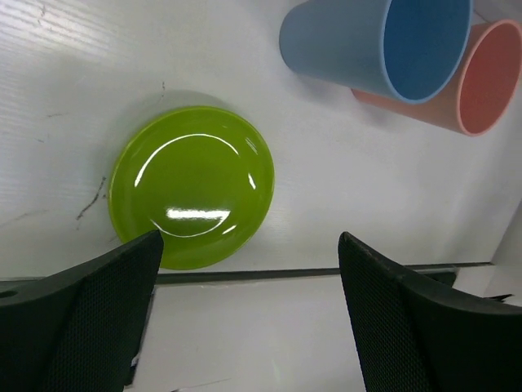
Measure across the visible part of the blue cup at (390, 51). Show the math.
Real span ≈ 14.0 cm
Opposite edges: (281, 51), (463, 51)
Apparent span = 463 - 281 = 182 px
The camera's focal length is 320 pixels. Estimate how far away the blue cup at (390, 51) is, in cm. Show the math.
Depth = focal length · real span / apparent span = 320 · 14.0 / 182 = 24.6 cm
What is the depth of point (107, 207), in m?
0.26
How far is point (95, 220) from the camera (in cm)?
25.9
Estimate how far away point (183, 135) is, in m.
0.26
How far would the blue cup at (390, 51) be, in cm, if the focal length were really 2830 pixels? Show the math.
Depth = focal length · real span / apparent span = 2830 · 14.0 / 182 = 217.7 cm
